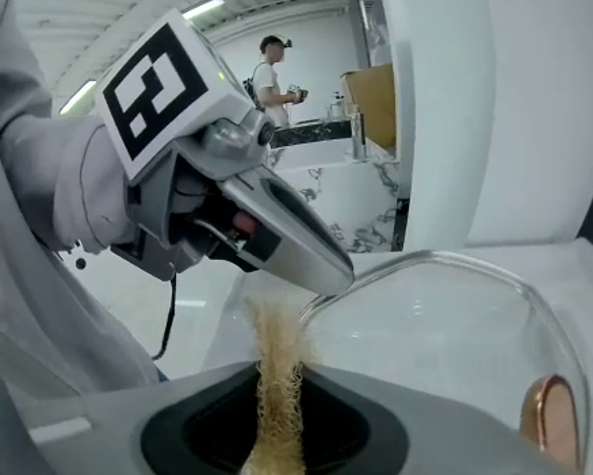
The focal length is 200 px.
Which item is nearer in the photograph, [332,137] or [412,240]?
[412,240]

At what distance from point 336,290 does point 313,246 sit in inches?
1.34

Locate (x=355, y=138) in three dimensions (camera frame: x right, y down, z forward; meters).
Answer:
(0.194, -0.325, 0.639)

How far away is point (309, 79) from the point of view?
8.477 feet

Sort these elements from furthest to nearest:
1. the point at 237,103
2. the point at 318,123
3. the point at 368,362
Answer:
the point at 318,123
the point at 368,362
the point at 237,103

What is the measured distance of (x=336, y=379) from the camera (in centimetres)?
7.8

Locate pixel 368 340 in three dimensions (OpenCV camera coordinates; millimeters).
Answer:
(65, 89, 161)

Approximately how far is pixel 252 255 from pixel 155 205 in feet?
0.191

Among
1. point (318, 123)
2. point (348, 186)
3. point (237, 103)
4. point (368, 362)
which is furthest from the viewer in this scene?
point (318, 123)

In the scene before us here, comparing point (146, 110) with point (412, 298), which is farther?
point (412, 298)

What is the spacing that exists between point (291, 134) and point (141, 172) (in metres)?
1.327

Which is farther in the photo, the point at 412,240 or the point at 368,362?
the point at 412,240

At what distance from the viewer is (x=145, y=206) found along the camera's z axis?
9.1 cm

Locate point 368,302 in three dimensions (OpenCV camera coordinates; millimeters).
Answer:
(67, 58, 175)

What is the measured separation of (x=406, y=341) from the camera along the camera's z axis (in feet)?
0.517

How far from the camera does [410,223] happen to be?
41.8cm

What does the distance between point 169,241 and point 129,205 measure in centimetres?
3.0

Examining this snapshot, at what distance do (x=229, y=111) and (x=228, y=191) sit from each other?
0.157 ft

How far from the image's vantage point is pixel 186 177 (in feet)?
0.307

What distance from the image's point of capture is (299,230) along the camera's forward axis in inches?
4.62

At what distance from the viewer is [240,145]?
114 millimetres

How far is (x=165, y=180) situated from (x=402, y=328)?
8.12 inches

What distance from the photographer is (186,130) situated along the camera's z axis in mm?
80
